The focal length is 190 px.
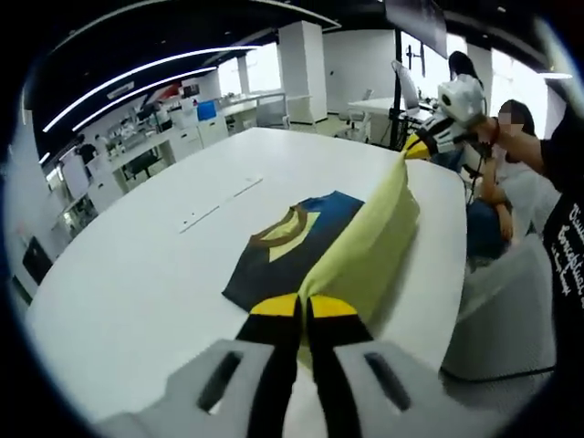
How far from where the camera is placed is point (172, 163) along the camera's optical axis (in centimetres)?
205.5

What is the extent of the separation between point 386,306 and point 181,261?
39.6 cm

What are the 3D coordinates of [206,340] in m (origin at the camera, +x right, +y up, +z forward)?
(-0.141, -0.189, 0.218)

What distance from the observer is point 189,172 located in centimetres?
70.7

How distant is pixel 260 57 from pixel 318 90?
8.879ft

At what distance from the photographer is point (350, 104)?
2.006 metres

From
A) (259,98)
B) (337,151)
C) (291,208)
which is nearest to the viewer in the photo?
(291,208)

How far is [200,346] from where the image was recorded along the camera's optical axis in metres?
0.209

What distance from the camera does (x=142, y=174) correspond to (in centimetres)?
268.2

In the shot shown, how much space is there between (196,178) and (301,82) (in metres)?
4.233

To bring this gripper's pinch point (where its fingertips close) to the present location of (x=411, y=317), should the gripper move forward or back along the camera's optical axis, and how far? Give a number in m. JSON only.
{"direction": "forward", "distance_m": 0.098}

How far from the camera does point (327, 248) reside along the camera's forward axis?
34.0 centimetres

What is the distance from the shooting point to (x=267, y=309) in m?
0.094

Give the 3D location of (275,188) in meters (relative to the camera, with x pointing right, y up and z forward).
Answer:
(-0.071, 0.074, 0.526)

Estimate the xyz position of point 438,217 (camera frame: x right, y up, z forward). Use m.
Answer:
(0.330, -0.006, 0.376)

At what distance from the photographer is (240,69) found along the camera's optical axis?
508.6 centimetres

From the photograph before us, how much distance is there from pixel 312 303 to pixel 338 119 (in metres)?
5.082

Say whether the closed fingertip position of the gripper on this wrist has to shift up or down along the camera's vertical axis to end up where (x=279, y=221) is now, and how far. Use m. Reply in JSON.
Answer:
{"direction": "up", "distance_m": 0.038}

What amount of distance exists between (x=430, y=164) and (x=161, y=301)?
2.947 ft

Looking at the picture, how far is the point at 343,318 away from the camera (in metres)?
0.084

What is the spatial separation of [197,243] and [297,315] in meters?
0.364

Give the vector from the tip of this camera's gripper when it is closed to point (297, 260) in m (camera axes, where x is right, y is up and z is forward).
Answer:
(-0.002, -0.027, 0.199)

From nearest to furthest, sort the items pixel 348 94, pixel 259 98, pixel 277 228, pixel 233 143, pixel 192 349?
pixel 192 349 → pixel 277 228 → pixel 233 143 → pixel 259 98 → pixel 348 94

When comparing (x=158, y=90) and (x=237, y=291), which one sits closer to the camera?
(x=237, y=291)

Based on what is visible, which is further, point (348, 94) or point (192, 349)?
point (348, 94)

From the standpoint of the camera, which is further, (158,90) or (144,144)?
(158,90)

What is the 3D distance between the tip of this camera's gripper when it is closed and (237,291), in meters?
0.196
